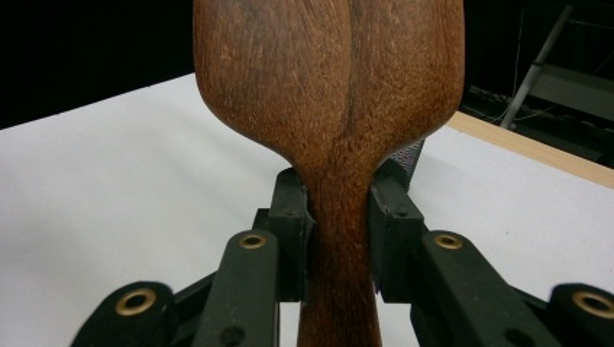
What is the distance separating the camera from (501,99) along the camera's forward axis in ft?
6.014

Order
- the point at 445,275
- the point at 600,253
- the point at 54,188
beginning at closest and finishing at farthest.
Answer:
the point at 445,275 → the point at 600,253 → the point at 54,188

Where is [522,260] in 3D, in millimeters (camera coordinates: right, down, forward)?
(189, 77, 273)

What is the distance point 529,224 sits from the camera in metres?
0.306

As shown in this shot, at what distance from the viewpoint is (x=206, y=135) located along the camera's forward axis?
397 millimetres

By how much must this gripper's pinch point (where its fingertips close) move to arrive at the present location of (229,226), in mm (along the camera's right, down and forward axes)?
(-79, 42, 175)

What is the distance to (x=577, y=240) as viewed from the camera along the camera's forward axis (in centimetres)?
29.3

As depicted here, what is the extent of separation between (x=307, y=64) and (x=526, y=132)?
1.997m

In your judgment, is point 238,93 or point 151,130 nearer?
point 238,93

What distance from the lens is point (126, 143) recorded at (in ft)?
1.231

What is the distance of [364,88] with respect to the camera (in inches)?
3.21

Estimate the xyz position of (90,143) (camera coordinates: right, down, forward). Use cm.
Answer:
(-25.6, -3.5, 37.2)

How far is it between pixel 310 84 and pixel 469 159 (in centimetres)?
36.2

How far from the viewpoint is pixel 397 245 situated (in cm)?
7.3

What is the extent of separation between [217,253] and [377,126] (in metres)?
0.220

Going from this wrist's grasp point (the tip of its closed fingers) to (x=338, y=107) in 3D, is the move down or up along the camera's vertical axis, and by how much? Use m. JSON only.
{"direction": "up", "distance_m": 0.024}

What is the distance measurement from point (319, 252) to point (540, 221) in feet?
1.061

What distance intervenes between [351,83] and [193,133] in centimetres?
35.3

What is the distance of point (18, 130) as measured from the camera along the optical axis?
1.260 ft

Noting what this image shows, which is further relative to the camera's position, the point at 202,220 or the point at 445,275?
the point at 202,220

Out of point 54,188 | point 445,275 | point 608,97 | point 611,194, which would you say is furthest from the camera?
point 608,97

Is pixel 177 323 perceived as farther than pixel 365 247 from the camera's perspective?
No

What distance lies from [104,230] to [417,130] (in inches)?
11.44

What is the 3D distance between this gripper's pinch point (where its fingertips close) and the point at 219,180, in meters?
0.244

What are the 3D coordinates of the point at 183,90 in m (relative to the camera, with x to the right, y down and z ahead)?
(-0.190, -0.128, 0.485)

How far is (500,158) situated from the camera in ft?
1.274

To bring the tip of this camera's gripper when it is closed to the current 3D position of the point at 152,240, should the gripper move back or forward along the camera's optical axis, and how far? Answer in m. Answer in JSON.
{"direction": "forward", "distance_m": 0.159}
